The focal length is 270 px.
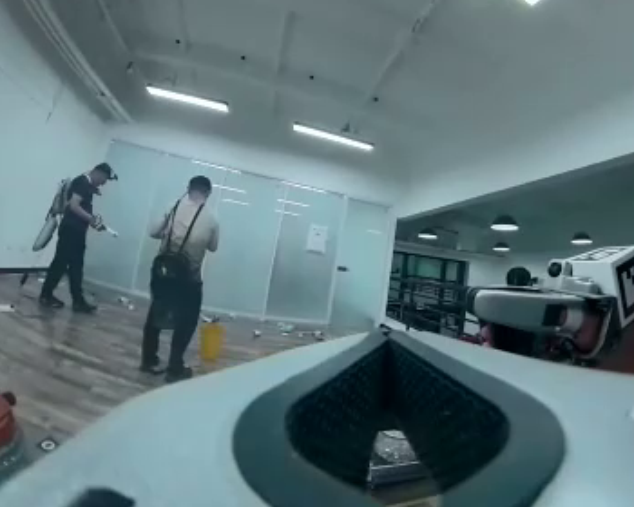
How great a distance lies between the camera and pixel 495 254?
5045 mm

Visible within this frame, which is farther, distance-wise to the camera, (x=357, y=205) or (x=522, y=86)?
(x=357, y=205)

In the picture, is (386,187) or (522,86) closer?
(522,86)

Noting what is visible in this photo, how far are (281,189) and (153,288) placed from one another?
3.02 metres

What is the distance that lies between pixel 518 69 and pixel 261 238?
4.51m

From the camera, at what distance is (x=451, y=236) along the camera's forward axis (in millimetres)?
5330

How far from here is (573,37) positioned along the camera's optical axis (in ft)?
4.55

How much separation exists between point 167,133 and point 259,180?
1898mm

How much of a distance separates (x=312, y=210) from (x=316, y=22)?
2.98 m

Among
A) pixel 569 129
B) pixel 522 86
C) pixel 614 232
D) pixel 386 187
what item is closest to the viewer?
pixel 569 129

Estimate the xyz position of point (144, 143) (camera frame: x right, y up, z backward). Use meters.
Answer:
(-3.127, 1.775, -4.373)

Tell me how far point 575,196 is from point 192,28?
6.17m

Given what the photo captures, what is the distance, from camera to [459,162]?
343.5 cm

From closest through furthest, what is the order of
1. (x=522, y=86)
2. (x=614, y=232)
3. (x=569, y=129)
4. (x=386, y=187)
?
1. (x=569, y=129)
2. (x=522, y=86)
3. (x=614, y=232)
4. (x=386, y=187)

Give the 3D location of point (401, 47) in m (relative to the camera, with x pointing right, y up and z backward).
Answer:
(0.905, 2.427, -2.550)

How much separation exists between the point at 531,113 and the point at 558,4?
121.5 centimetres

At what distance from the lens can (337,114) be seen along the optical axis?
4321 millimetres

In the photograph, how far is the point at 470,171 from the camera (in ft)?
10.53

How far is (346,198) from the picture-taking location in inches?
193.94

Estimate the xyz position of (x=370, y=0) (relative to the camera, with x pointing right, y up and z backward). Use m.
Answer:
(0.426, 2.616, -2.077)

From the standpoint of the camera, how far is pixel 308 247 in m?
4.81

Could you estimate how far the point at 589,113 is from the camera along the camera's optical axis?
149.0 cm

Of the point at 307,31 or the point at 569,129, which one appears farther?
the point at 307,31
